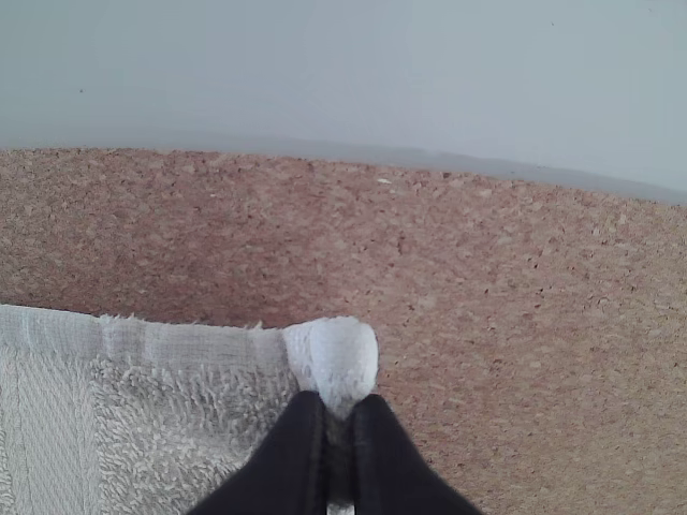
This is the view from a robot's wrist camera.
Need depth of the towel at (173, 398) from the camera.
roughly 106 millimetres

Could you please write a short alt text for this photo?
A dark gripper at the corner of a whitish towel on a speckled brown cork-like surface.

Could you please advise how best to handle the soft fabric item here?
Pinch it firmly by a corner and lift gently

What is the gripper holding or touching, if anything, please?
The corner of a whitish towel

